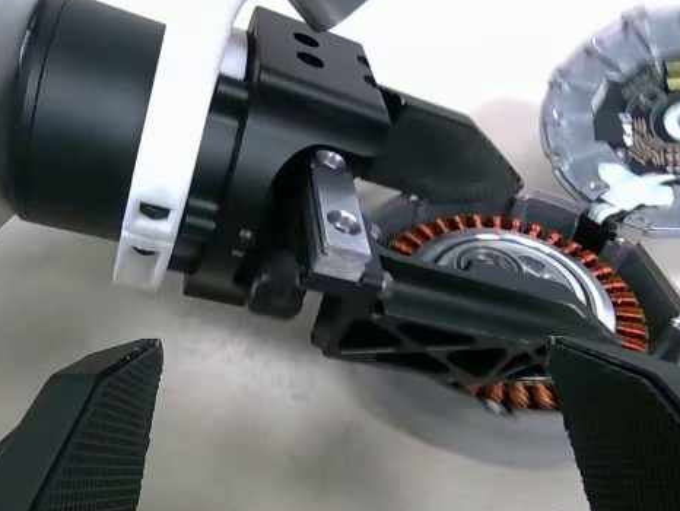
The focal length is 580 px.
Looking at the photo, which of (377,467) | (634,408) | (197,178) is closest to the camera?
(634,408)

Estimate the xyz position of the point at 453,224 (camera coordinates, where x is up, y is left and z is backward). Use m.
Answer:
(0.009, -0.034, -0.179)

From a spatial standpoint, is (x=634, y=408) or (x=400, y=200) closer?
(x=634, y=408)

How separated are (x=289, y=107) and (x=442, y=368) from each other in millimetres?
68

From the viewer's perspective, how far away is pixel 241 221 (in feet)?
0.369

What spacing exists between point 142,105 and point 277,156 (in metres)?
0.027

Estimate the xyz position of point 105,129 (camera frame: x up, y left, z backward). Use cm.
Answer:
(2.3, 4.3, -10.4)

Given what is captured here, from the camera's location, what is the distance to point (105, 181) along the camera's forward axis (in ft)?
0.353

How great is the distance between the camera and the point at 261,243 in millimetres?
117

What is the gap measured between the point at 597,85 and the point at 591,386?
0.133m

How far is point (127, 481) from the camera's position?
0.080 m

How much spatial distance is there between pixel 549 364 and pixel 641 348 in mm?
68

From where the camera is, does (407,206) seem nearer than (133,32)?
No

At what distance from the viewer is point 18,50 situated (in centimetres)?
10.0

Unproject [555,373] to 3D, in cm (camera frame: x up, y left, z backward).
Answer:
(-2.0, -3.6, -10.0)

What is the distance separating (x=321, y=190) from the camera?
109 millimetres

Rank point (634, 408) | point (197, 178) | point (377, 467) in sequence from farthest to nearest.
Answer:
point (377, 467), point (197, 178), point (634, 408)

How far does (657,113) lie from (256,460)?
0.157 m

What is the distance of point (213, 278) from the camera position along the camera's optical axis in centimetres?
12.3

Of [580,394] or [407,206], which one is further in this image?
[407,206]

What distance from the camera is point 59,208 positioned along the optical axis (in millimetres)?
111

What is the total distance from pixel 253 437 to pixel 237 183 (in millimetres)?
76

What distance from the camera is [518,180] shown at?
0.180 metres
